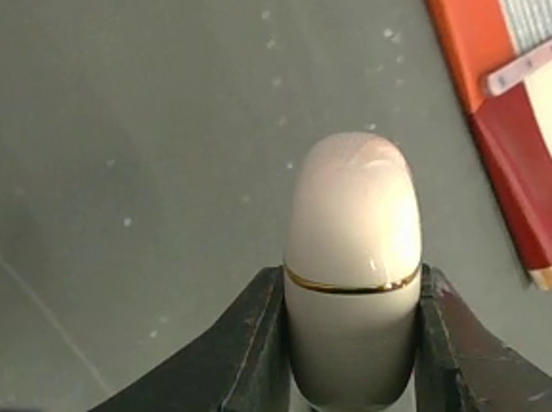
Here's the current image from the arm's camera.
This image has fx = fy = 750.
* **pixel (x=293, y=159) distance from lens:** 0.264 m
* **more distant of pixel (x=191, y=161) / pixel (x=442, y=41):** pixel (x=442, y=41)
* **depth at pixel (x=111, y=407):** 0.085 m
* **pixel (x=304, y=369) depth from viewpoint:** 0.126 m
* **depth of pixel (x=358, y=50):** 0.304 m
